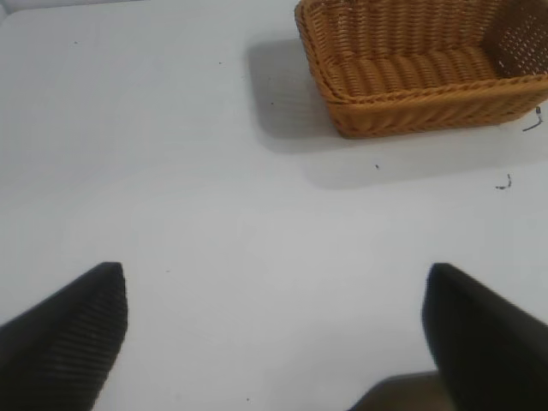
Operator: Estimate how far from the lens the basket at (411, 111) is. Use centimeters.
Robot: about 39.4cm
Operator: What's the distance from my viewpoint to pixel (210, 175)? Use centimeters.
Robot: about 42.5cm
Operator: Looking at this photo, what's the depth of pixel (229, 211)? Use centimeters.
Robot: about 39.9cm
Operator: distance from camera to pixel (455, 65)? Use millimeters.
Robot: about 507mm
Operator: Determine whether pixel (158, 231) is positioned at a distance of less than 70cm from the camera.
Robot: yes
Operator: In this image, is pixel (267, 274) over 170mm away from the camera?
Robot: yes
